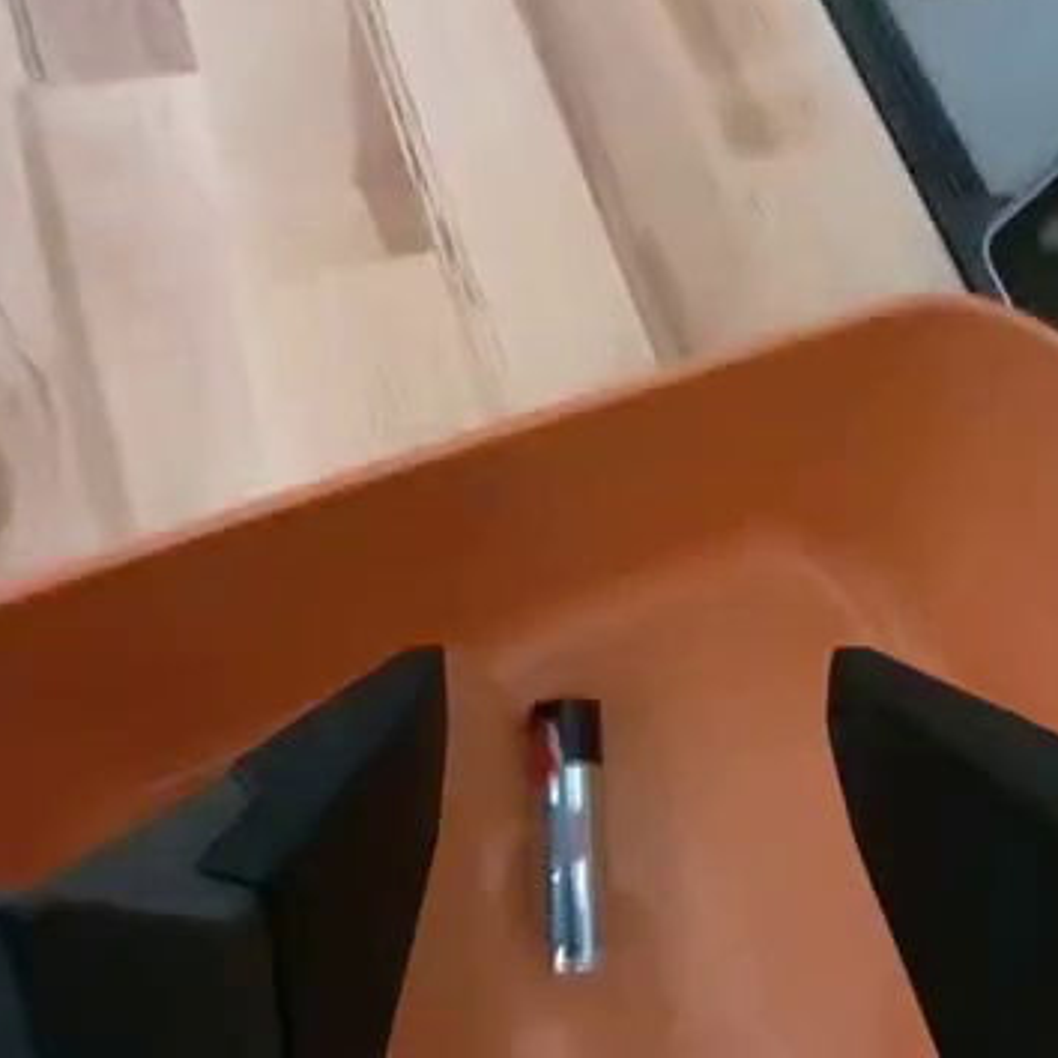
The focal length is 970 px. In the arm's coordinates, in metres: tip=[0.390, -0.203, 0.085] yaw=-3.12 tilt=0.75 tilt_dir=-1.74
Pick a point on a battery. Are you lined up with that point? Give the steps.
Battery: pixel (569, 754)
Spot straight below the gripper: (542, 790)
Error right in the image ≈ 0.005 m
Error up in the image ≈ 0.007 m
Image right, in the arm's axes = (cos(yaw), sin(yaw)) = (cos(-3.12), sin(-3.12)) = (-1.000, -0.022)
Image up, in the arm's axes = (-sin(yaw), cos(yaw)) = (0.022, -1.000)
Move = error right · image right + error up · image up = 0.005 · (-1.000, -0.022) + 0.007 · (0.022, -1.000) = (-0.005, -0.007) m
Goal = tip + move = (0.390, -0.203) + (-0.005, -0.007) = (0.385, -0.210) m
Distance to move = √((-0.005)² + (-0.007)²) = 0.009 m
Lined up (within 0.02 m)? 0.009 < 0.02, so yes
